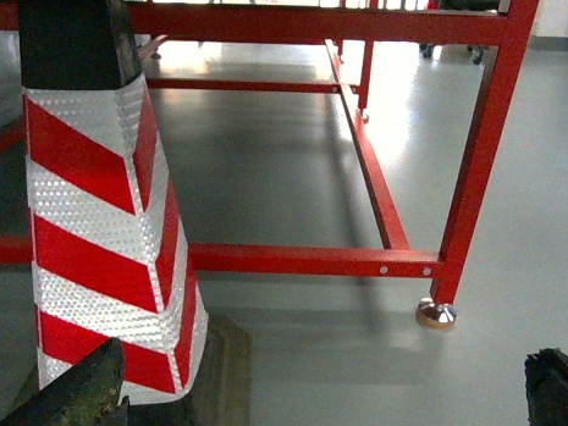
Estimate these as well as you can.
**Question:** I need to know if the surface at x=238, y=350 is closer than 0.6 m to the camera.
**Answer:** No.

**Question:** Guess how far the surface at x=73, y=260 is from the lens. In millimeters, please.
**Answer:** About 576 mm.

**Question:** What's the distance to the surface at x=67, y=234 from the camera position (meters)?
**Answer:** About 0.565 m.

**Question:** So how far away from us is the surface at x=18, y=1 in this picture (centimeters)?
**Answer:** About 48.3 cm.

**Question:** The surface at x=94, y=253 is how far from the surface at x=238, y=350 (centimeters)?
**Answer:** About 36.9 cm.

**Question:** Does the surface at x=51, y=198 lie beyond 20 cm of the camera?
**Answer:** Yes.

